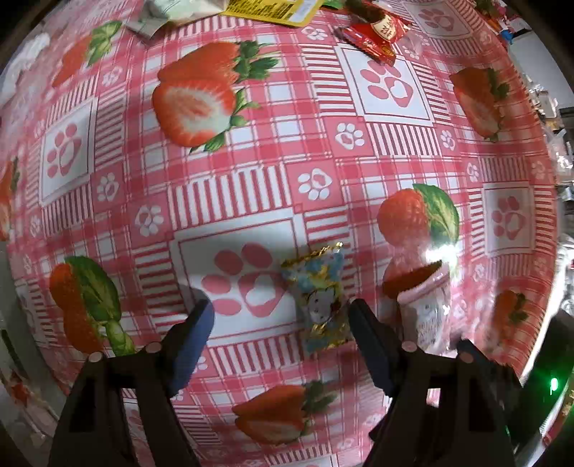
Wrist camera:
The spot at [320, 192] closer than the spot at [462, 302]?
Answer: Yes
Let me know the depth of the small blue-and-gold candy packet seen at [319, 301]. Measure in centimetres.
Answer: ~12.1 cm
The strawberry tablecloth seen at [250, 143]: more than 14 cm from the lens or not?
Answer: No
What is the true 3D distance from the small blue-and-gold candy packet seen at [319, 301] to the spot at [317, 254] (centimetres)?
Answer: ~2.7 cm
